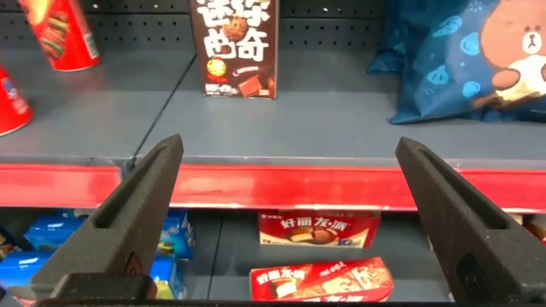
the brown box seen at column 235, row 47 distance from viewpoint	31.8 centimeters
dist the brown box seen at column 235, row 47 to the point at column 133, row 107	14.2 centimeters
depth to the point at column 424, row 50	29.2 centimeters
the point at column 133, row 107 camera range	33.6 centimeters
